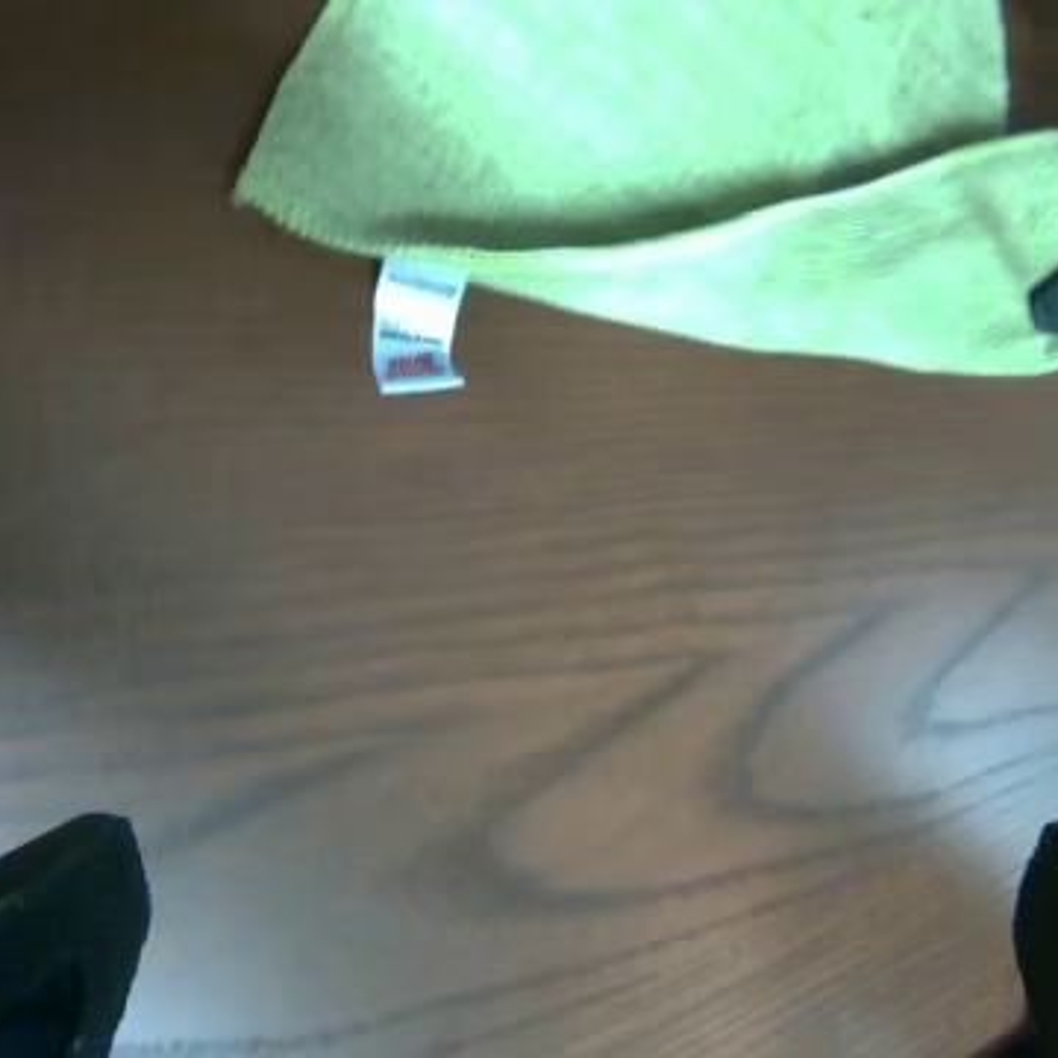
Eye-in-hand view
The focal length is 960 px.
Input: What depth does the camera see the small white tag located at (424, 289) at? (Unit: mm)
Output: Looks like 244 millimeters.
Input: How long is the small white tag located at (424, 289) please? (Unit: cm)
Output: close to 3.2 centimeters
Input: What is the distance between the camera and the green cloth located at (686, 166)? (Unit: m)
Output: 0.287 meters.
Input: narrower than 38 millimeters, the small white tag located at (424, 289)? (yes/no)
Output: yes
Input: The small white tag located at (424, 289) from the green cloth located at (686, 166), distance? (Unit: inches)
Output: ~3.8 inches
